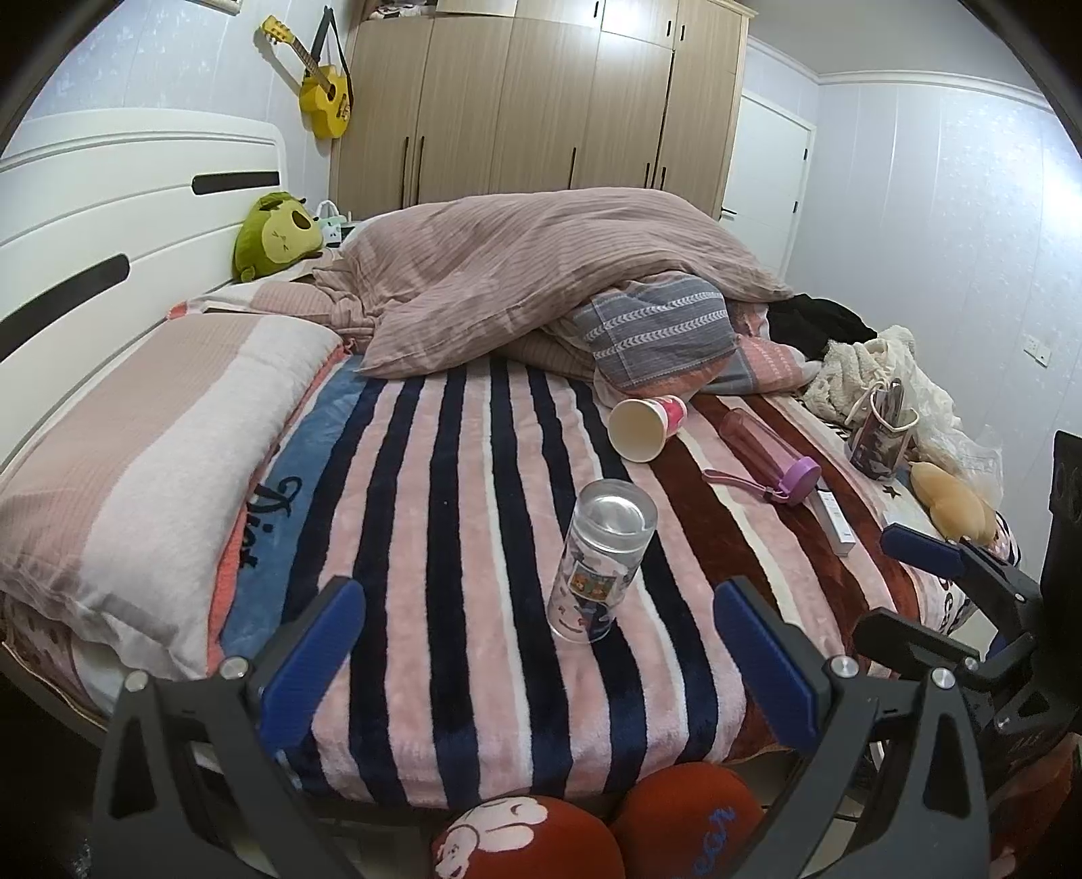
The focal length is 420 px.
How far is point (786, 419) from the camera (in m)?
0.716
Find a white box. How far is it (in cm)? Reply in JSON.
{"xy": [834, 521], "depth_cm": 45.3}
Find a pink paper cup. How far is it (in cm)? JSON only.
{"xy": [645, 422], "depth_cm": 51.5}
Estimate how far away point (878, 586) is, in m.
0.387
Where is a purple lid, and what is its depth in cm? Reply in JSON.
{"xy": [801, 481], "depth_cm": 47.5}
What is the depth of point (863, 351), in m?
0.709
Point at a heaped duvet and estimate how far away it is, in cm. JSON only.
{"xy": [541, 269], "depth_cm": 66.2}
